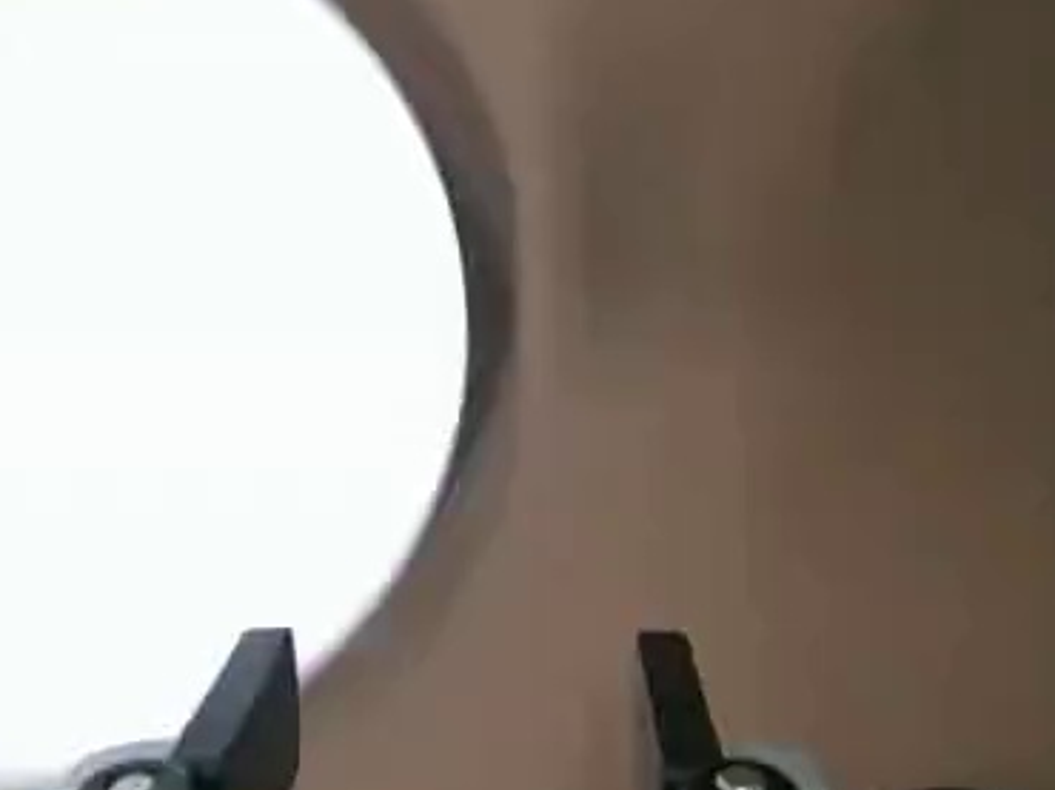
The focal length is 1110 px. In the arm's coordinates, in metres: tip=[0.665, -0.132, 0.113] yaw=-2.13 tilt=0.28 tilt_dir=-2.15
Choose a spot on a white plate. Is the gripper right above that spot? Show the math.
White plate: pixel (47, 315)
Spot straight below the gripper: (373, 477)
Gap right in the image ≈ -0.068 m
Gap up in the image ≈ 0.040 m
Image right, in the arm's axes = (cos(yaw), sin(yaw)) = (cos(-2.13), sin(-2.13)) = (-0.531, -0.848)
Image up, in the arm's axes = (-sin(yaw), cos(yaw)) = (0.848, -0.531)
Move = gap right · image right + gap up · image up = -0.068 · (-0.531, -0.848) + 0.040 · (0.848, -0.531) = (0.070, 0.036) m
Target = tip + move = (0.665, -0.132) + (0.070, 0.036) = (0.735, -0.096) m
Distance to move = √(0.070² + 0.036²) = 0.079 m
Lined up (within 0.02 m)? 0.079 ≥ 0.02, so no
